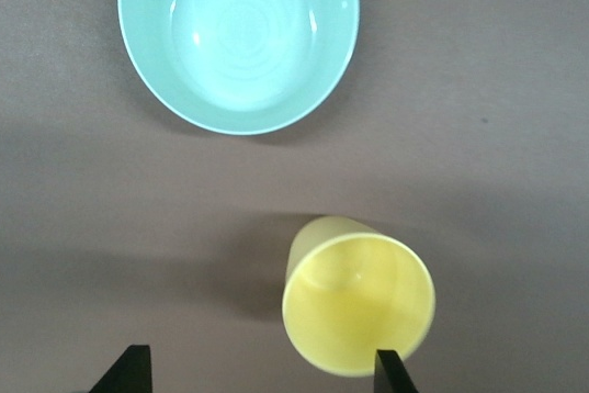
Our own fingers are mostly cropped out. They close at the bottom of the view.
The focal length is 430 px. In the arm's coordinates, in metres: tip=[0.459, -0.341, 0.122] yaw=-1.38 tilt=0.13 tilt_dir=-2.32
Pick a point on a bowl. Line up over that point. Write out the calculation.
Bowl: at (240, 35)
Going straight down, the gripper lands at: (259, 271)
Error right in the picture ≈ -0.006 m
Error up in the picture ≈ 0.150 m
Picture right, in the arm's axes = (cos(yaw), sin(yaw)) = (cos(-1.38), sin(-1.38)) = (0.190, -0.982)
Picture up, in the arm's axes = (-sin(yaw), cos(yaw)) = (0.982, 0.190)
Move = error right × picture right + error up × picture up = -0.006 × (0.190, -0.982) + 0.150 × (0.982, 0.190) = (0.146, 0.034) m
Goal = tip + move = (0.459, -0.341) + (0.146, 0.034) = (0.605, -0.307) m
Length of the move = √(0.146² + 0.034²) = 0.150 m
Already lined up (within 0.02 m)? 0.150 ≥ 0.02, so no
